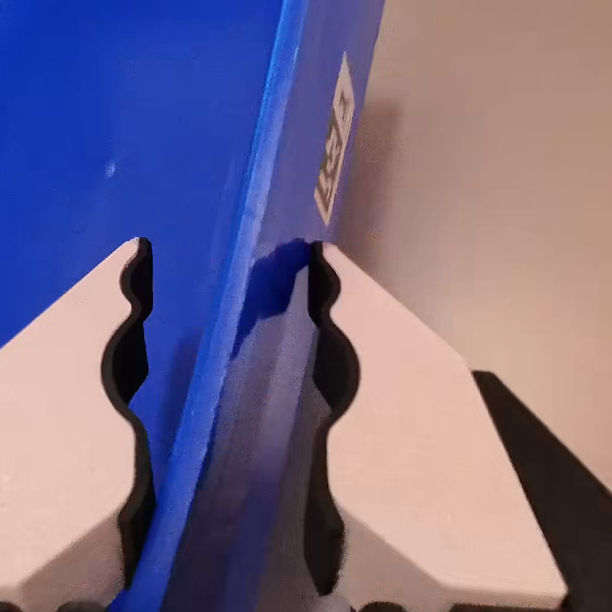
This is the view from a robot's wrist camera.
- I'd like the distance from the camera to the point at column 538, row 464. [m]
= 0.08
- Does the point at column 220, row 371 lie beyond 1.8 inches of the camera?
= Yes.
